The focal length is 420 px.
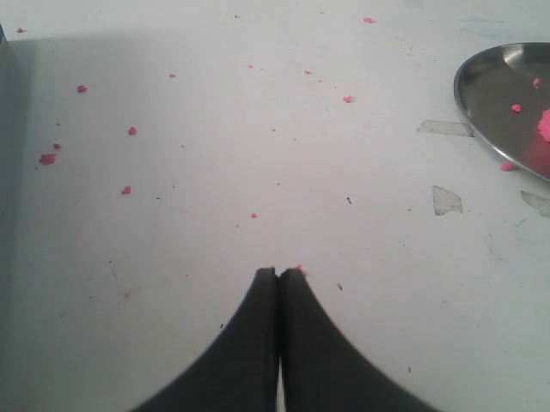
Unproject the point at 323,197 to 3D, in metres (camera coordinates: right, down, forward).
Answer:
(0.037, 0.008, 0.315)

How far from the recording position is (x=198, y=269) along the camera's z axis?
26.8 cm

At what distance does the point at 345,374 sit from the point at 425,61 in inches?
17.99

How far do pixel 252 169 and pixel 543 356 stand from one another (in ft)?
0.728

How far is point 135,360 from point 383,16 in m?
0.489

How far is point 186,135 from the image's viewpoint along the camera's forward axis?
36.5 centimetres

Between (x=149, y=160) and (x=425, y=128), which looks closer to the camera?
(x=149, y=160)

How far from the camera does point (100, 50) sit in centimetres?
46.7

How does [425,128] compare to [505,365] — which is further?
[425,128]

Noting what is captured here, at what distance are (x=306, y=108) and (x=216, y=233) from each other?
0.167 m

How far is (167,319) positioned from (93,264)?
0.064m

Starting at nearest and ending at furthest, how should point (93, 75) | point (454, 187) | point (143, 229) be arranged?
point (143, 229) < point (454, 187) < point (93, 75)

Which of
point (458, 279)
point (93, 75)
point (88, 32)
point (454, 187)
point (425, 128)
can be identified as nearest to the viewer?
point (458, 279)

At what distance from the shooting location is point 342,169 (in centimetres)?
33.9

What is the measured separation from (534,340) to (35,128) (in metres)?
0.396

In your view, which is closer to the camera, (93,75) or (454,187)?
(454,187)

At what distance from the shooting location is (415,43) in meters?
0.493

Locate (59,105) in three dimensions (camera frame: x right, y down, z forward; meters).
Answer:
(-0.196, -0.075, 0.391)

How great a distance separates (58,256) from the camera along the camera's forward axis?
0.272 meters

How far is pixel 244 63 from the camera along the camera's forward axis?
45.4cm

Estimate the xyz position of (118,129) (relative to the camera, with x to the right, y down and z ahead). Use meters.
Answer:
(-0.135, -0.050, 0.368)

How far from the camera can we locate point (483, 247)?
0.286 m

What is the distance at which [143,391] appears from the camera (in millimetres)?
217
